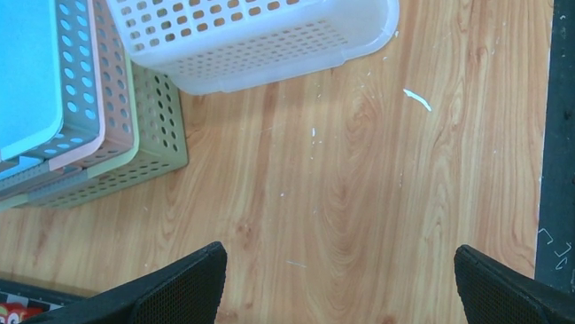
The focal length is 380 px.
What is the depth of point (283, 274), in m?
0.378
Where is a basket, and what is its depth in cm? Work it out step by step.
Pixel: (233, 38)
Edge pixels: (123, 39), (388, 39)
Apparent span = 388 − 123 = 265 px
Real span ≈ 24.1 cm
Depth = focal length × real span / apparent span = 380 × 24.1 / 265 = 34.6 cm
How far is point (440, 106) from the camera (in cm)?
35.1
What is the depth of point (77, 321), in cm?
7.2
